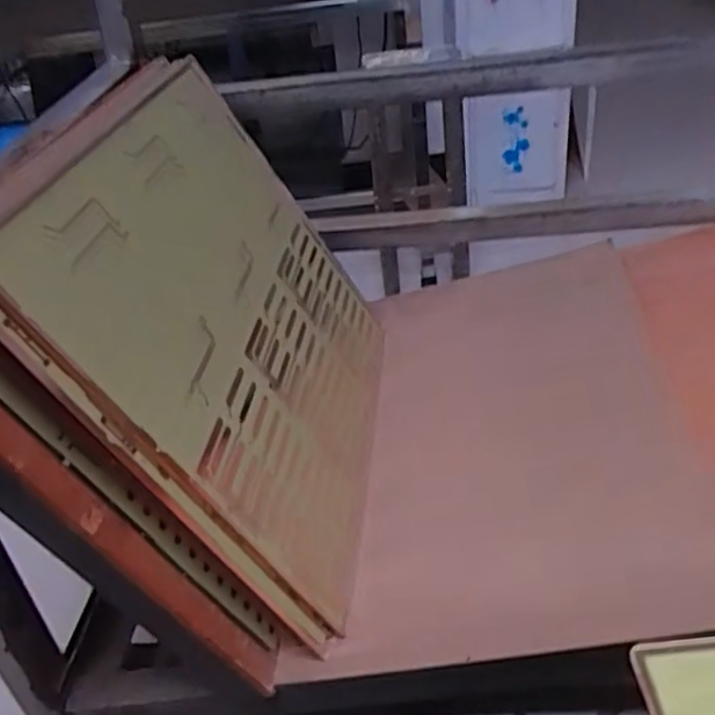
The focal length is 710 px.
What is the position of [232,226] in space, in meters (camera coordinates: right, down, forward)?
(-0.133, -0.139, 0.760)

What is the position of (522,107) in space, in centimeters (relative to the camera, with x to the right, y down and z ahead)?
(40.3, -61.3, 175.7)

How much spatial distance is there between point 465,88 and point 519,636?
0.679 metres

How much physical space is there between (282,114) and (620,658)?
2033mm

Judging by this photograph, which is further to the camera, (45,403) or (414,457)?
(414,457)

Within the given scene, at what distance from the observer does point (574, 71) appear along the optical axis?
905 millimetres

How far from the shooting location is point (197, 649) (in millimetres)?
593

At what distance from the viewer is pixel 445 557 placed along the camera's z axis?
2.231ft

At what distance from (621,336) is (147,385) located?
0.573 m

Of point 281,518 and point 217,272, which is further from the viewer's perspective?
point 217,272

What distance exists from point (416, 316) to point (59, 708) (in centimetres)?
67.7

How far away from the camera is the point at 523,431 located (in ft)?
2.616

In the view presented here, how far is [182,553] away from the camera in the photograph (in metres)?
0.583

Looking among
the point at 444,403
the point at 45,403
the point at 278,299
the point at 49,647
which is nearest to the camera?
the point at 45,403

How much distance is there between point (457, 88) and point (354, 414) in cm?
44.3

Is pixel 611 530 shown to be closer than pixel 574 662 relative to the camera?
No

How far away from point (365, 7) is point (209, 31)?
342 mm

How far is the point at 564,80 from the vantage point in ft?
3.025

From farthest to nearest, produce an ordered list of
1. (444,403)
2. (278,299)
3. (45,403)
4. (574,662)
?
1. (444,403)
2. (278,299)
3. (574,662)
4. (45,403)

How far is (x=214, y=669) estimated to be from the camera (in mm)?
613

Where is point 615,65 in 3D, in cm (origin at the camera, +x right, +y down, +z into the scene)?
(32.4, -36.5, 89.9)

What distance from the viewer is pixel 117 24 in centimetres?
87.8

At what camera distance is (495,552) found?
0.659 m
